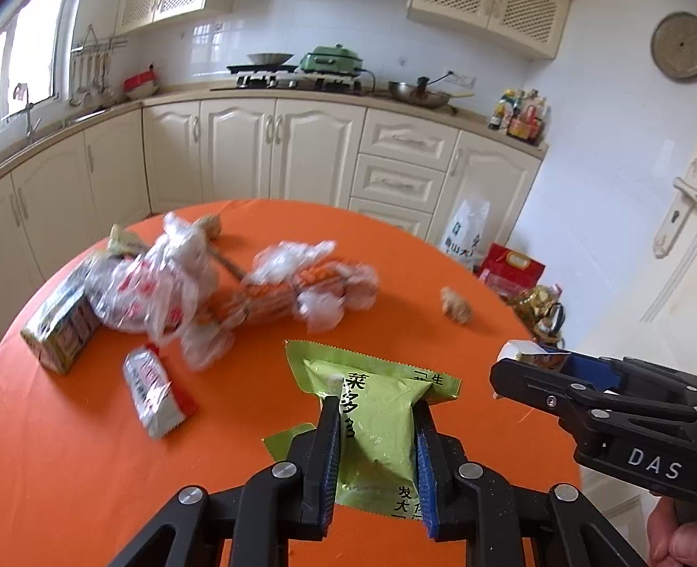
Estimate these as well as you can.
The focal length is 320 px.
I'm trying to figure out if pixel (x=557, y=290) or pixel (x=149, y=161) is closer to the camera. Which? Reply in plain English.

Should be pixel (x=557, y=290).

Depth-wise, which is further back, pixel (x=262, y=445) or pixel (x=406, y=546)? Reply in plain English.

I think pixel (x=262, y=445).

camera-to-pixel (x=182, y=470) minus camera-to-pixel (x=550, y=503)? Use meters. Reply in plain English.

Roughly 0.106 metres farther from the camera.

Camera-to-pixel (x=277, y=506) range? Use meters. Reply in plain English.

I'd estimate 0.059 metres.

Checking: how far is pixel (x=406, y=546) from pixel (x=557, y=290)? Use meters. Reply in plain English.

I get 1.021 metres.

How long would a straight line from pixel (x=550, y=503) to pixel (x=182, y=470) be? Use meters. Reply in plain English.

About 0.196 metres, straight-line.

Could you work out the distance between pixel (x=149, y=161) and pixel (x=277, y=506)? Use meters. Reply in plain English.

It's about 1.859 metres.

